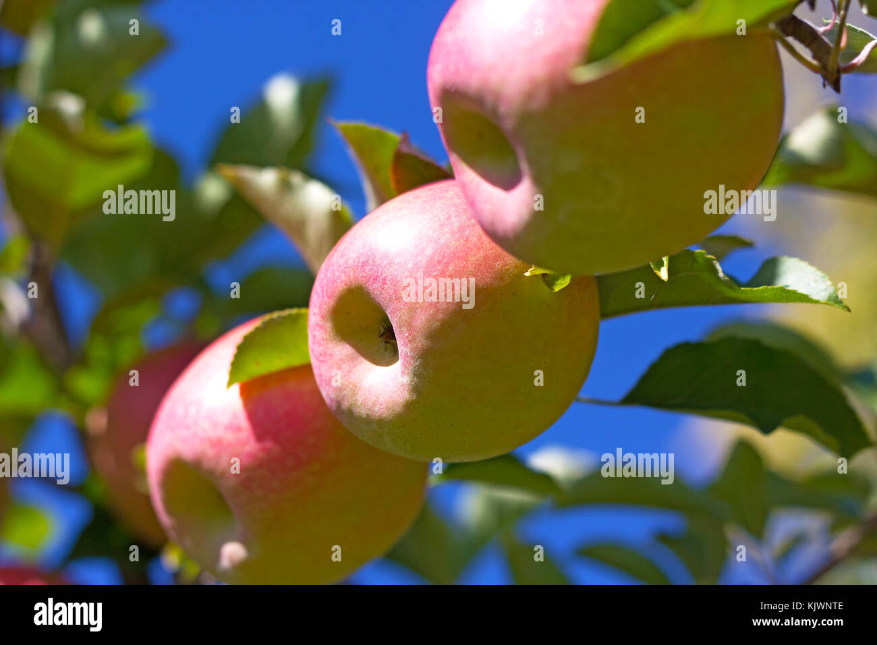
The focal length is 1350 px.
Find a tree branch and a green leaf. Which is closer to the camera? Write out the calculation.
Tree branch: at (813, 46), depth: about 31.6 cm
Green leaf: at (713, 285), depth: about 35.5 cm
Comparison: 31.6 < 35.5
Closer to the camera: tree branch
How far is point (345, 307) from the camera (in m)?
0.368
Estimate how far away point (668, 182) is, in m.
0.297
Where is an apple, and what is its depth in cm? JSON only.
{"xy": [444, 332], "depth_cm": 34.2}
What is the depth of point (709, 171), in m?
0.299
